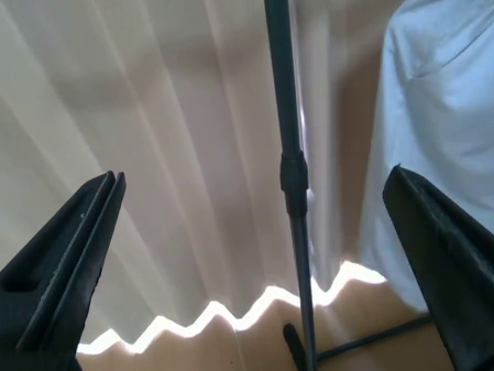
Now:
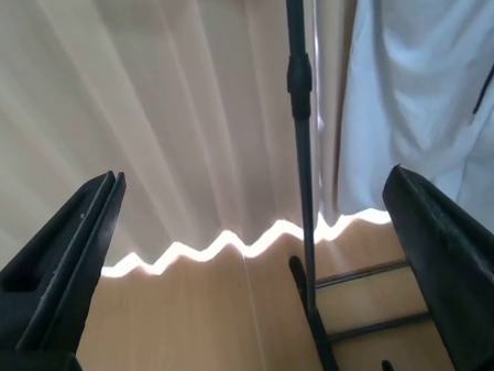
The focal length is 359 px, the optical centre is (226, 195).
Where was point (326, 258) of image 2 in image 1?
[322, 325]
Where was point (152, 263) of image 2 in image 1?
[132, 342]
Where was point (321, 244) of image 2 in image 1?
[317, 310]
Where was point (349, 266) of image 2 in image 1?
[348, 334]
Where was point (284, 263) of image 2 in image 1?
[278, 334]
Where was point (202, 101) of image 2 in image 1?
[183, 177]
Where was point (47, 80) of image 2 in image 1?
[4, 164]
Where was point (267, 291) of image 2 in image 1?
[262, 366]
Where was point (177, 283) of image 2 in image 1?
[161, 361]
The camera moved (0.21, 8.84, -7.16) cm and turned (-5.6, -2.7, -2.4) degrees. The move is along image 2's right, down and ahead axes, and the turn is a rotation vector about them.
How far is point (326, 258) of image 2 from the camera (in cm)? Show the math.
Match in image 1: (322, 325)
Lens distortion: small
With the camera's turn undone = (322, 325) rotated by (5.6, 2.7, 2.4) degrees = (332, 292)
Shift in y = 292 - 258 = 34 px
Pixels from centre = 292 - 195 = 97 px
Depth = (focal length · move down - pixels from centre · move ahead) / shift = (359 · 8.84 - 97 · (-7.16)) / 34 = (3173.56 - (-694.52)) / 34 = 3868.08 / 34 = 113.8 cm
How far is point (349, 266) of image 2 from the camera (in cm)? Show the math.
Match in image 1: (348, 334)
Lens distortion: small
With the camera's turn undone = (348, 334) rotated by (5.6, 2.7, 2.4) degrees = (358, 302)
Shift in y = 302 - 266 = 36 px
Pixels from centre = 302 - 195 = 107 px
Depth = (focal length · move down - pixels from centre · move ahead) / shift = (359 · 8.84 - 107 · (-7.16)) / 36 = (3173.56 - (-766.12)) / 36 = 3939.68 / 36 = 109.4 cm
